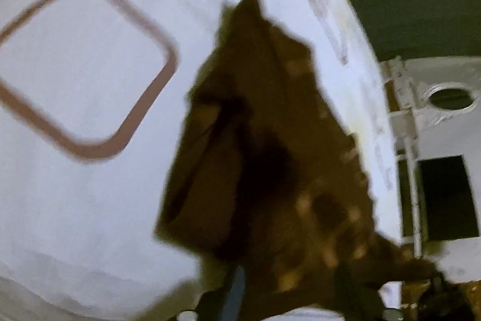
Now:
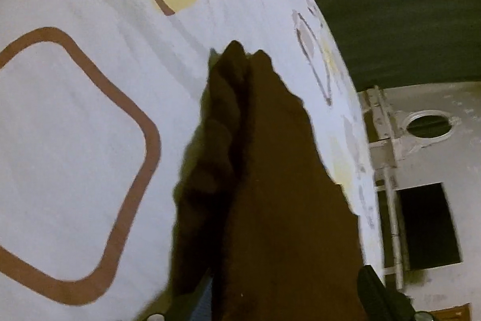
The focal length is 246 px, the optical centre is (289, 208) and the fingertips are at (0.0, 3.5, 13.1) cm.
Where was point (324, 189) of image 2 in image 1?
[337, 136]
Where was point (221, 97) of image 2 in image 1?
[236, 33]
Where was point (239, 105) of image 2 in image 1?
[253, 41]
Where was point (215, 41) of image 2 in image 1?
out of view
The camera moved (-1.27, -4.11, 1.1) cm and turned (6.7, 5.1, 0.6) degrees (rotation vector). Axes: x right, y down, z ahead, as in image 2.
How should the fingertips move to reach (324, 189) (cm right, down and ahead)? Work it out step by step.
In image 1: (337, 136)
Lens distortion: too large to triangulate
Estimated depth ≈ 31.4 cm
Right of the camera = (x - centre x) * depth / focal length = (324 - 289) * 31.4 / 246 = 4.5 cm
Down from the camera = (y - centre y) * depth / focal length = (189 - 208) * 31.4 / 246 = -2.4 cm
Offset = (right, down, depth) - fingertips = (4.5, -2.4, 31.4) - (0.0, 3.5, 13.1) = (4.5, -5.9, 18.3) cm
Between the fingers? no
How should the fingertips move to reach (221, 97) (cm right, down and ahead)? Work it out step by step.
In image 1: (236, 33)
Lens distortion: too large to triangulate
Estimated depth ≈ 14.7 cm
Right of the camera ≈ -4.5 cm
Down from the camera ≈ -7.4 cm
Offset = (right, down, depth) - fingertips = (-4.5, -7.4, 14.7) - (0.0, 3.5, 13.1) = (-4.5, -10.9, 1.6) cm
Between the fingers? no
